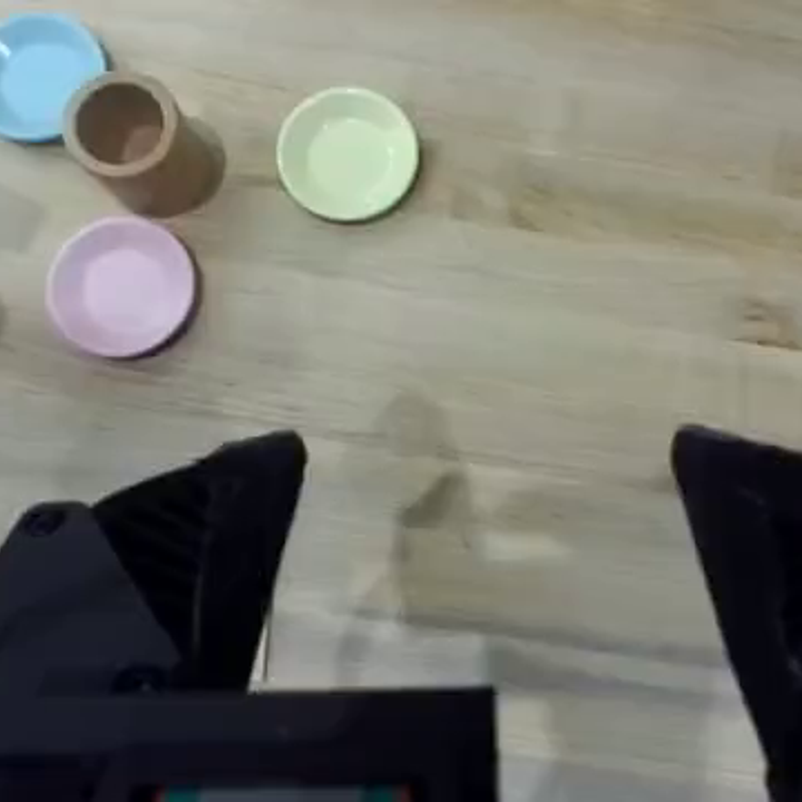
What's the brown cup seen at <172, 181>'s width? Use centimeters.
5.3 cm
